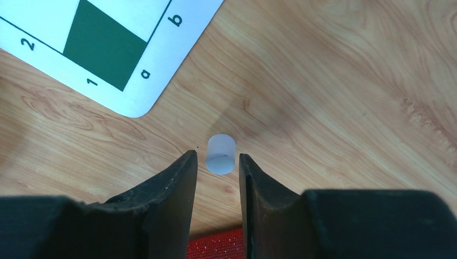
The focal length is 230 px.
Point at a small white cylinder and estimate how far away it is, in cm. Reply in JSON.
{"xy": [221, 154], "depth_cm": 14.8}
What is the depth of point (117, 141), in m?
0.170
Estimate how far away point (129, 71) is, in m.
0.136
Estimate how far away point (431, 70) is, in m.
0.130
